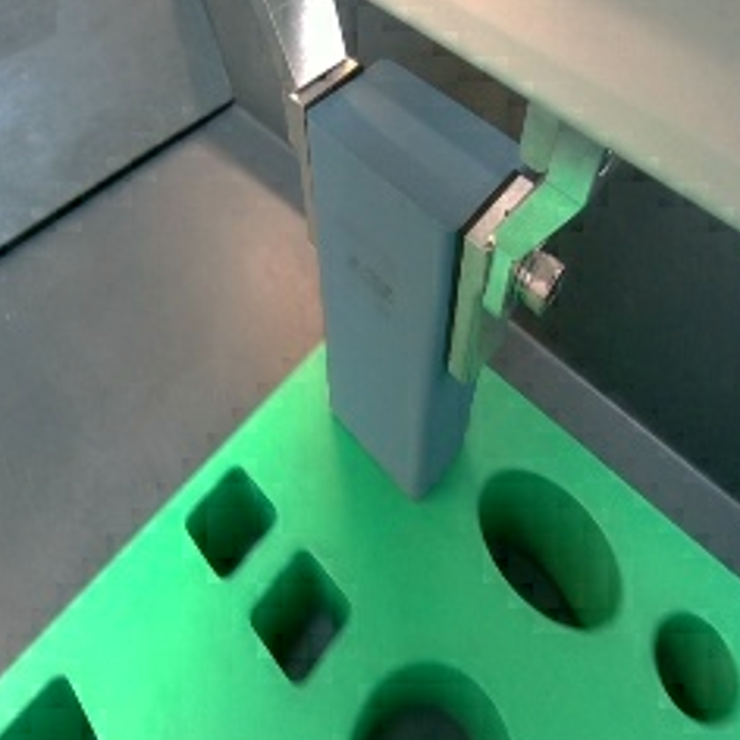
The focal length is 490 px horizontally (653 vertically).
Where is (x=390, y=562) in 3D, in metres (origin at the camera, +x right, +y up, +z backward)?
(0.007, -0.052, -0.174)

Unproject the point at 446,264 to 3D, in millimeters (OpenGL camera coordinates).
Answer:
(18, 18, -113)

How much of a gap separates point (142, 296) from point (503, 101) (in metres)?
0.228

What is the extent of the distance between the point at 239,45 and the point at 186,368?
0.707 feet

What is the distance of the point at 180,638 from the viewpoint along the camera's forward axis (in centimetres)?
16.2

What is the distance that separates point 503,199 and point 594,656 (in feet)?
0.386

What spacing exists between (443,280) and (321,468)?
95 mm

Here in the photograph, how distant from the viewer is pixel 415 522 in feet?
0.593

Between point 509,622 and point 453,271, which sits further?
point 509,622

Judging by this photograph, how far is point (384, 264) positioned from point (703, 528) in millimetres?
200

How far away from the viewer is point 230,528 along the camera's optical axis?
0.682ft

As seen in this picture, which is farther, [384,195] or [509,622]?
[509,622]

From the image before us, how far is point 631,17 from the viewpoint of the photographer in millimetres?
62

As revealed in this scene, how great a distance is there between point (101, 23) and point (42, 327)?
0.187 meters

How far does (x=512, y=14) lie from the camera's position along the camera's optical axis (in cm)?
7.2

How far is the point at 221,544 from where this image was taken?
0.680 feet

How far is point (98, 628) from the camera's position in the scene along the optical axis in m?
0.164

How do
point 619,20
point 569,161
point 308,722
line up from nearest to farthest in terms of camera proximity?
point 619,20
point 569,161
point 308,722

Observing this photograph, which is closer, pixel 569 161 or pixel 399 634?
pixel 569 161

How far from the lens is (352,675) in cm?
15.5

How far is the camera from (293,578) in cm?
18.2

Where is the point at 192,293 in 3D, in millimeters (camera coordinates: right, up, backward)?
(-111, 36, -309)

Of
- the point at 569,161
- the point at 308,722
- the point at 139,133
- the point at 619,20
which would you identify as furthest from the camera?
the point at 139,133
